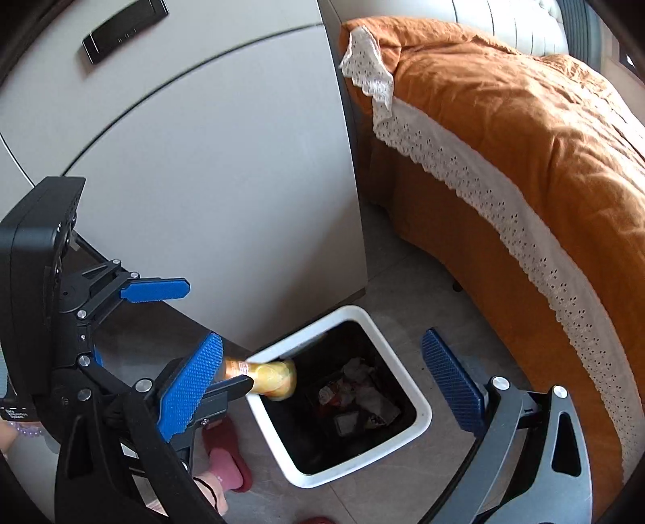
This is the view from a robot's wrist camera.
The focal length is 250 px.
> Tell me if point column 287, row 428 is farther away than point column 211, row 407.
yes
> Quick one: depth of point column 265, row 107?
20.0 centimetres
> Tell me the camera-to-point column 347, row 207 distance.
36.3 centimetres
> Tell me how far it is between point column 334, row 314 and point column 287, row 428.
19.8 centimetres
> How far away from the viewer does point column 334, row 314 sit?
34.8 centimetres
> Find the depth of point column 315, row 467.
26.0 centimetres
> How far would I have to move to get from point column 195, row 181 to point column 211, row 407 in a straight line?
21.1 centimetres
